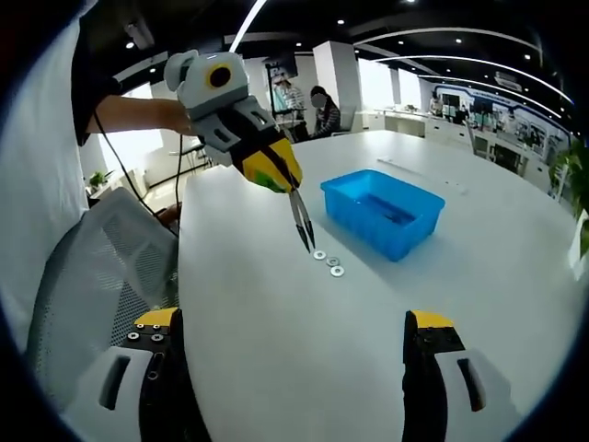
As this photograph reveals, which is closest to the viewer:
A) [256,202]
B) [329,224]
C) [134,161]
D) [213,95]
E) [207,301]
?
[213,95]

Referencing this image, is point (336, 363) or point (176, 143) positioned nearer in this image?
point (336, 363)

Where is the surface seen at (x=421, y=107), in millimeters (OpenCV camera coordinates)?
(3914, -3682, 4304)

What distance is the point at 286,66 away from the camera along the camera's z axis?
57.04 inches

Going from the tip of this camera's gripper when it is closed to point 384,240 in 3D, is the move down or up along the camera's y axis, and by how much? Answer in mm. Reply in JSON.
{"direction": "up", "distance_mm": 43}

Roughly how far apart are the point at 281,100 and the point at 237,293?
79.61 inches

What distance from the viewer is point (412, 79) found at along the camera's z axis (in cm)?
387.3

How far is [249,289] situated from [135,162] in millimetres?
4738

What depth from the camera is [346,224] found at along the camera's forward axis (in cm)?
28.3

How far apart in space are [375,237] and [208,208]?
0.35m

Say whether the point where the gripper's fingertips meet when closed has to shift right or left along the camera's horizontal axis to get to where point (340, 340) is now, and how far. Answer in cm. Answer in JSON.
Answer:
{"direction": "right", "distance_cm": 3.6}

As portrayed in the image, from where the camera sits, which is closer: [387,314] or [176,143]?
[387,314]

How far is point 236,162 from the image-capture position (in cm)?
16.5

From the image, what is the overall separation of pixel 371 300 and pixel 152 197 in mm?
4014

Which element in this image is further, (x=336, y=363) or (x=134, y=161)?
(x=134, y=161)

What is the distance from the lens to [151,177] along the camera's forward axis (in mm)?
3429

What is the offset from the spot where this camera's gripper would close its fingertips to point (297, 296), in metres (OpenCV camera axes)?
(-0.002, 0.015, 0.072)

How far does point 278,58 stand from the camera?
1420 millimetres

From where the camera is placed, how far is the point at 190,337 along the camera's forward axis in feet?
0.53

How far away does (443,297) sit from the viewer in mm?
156

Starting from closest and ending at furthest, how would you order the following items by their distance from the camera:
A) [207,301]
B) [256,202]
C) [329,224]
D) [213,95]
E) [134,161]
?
1. [213,95]
2. [207,301]
3. [329,224]
4. [256,202]
5. [134,161]

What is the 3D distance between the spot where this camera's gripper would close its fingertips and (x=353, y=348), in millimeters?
67

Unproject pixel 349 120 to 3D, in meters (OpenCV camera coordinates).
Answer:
(0.649, -1.274, 2.055)

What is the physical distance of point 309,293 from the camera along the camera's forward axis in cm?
20.0

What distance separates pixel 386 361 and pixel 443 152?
0.85 metres

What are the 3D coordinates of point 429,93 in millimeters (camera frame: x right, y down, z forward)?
(4125, -4067, 3883)

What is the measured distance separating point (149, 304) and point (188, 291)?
62 mm
